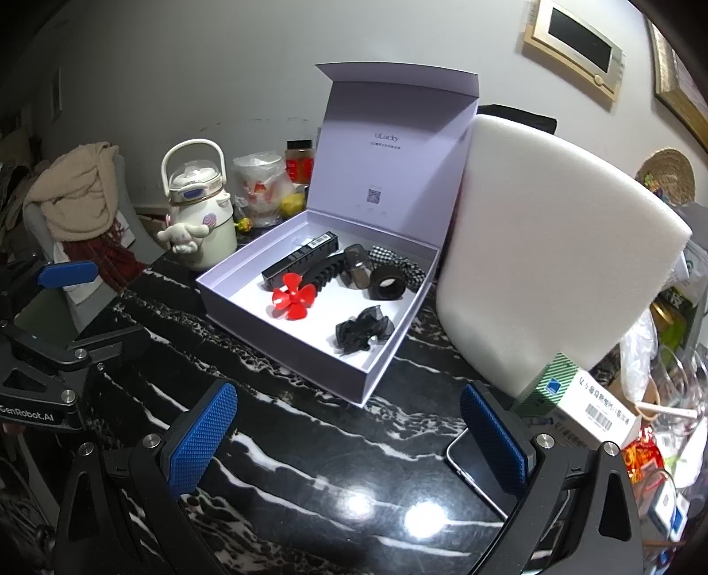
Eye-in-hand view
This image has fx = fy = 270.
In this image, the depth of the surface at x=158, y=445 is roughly 6.1 cm.
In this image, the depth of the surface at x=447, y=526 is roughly 15.7 cm.
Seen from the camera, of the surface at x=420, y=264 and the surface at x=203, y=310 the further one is the surface at x=420, y=264.
